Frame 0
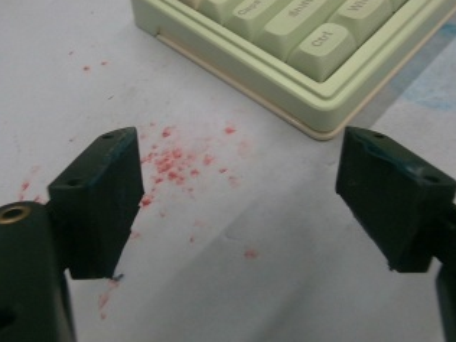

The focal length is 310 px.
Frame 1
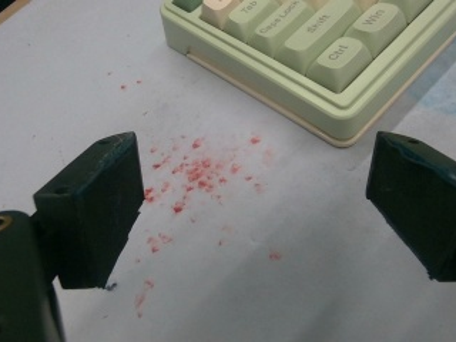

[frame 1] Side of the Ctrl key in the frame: right.
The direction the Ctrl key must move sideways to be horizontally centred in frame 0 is left.
